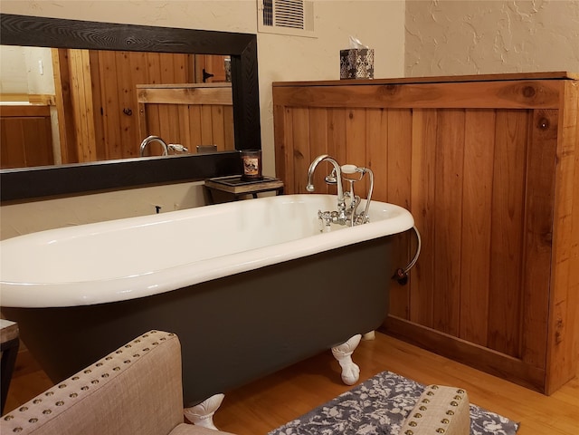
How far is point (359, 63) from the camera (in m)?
2.805
